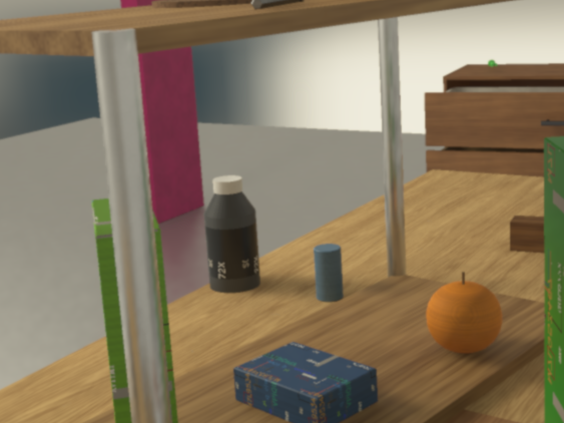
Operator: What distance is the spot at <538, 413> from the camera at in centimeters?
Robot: 70.7 centimetres.
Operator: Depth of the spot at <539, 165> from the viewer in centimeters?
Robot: 219.0 centimetres.
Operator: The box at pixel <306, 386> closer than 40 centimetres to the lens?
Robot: Nope.
